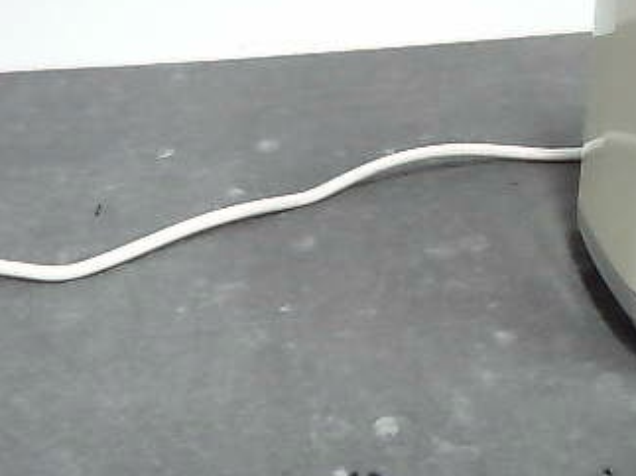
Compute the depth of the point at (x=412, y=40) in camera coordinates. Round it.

About 77 centimetres.

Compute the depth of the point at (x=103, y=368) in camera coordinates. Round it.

About 37 centimetres.

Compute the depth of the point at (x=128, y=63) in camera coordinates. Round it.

About 77 centimetres.

